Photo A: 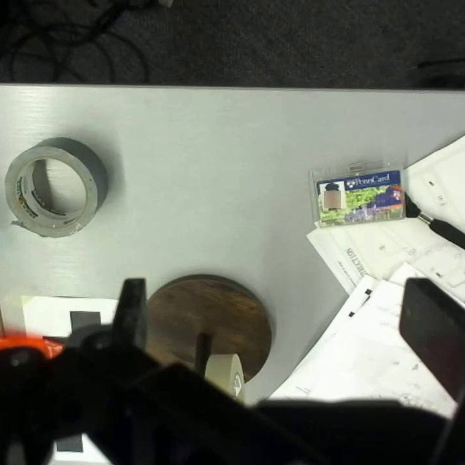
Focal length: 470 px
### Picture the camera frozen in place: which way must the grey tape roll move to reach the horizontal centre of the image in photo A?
right

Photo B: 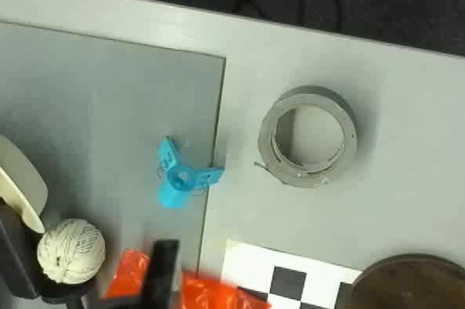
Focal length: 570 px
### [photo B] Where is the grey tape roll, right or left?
right

